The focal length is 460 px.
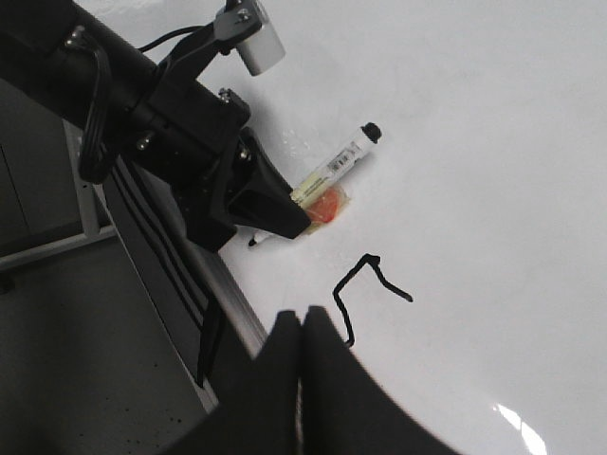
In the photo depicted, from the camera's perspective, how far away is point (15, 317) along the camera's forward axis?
1.194 meters

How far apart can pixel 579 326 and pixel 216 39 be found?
9.75 inches

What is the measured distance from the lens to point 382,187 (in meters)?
0.326

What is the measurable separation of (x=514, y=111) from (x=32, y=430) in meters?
1.211

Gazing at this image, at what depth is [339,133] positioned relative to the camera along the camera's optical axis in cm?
35.0

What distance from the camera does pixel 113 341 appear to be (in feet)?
3.887

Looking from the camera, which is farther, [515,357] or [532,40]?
[532,40]

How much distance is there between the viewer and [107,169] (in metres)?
0.245

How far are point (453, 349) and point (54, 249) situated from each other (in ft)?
3.959

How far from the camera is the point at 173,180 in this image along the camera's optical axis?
0.886ft

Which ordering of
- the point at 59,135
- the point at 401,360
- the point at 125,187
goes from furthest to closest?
the point at 59,135 → the point at 125,187 → the point at 401,360

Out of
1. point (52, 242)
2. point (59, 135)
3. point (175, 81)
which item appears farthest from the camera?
point (52, 242)

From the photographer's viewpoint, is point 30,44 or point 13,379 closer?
point 30,44

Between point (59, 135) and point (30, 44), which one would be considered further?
point (59, 135)

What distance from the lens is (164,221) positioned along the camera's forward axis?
0.426 meters

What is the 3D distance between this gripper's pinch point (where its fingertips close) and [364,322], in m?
0.201

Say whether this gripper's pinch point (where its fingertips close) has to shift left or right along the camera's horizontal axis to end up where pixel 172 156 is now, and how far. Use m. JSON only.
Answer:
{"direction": "left", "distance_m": 0.075}

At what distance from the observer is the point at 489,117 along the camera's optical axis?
30.1cm

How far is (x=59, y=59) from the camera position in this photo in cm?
22.1

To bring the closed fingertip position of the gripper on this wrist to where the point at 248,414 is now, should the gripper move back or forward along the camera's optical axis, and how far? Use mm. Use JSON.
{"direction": "back", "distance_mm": 47}

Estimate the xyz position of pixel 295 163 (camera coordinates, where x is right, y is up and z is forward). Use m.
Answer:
(-0.009, 0.042, 0.363)

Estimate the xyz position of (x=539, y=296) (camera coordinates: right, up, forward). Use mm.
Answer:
(132, -45, 268)

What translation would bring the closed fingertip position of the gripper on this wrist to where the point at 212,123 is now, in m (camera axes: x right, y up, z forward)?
(-0.054, 0.085, 0.145)

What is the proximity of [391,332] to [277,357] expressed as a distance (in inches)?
8.96

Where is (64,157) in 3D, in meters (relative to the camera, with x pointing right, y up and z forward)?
(-0.521, 0.129, 1.007)

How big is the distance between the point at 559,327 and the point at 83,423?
3.727 ft

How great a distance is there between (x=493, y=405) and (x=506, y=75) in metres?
0.202
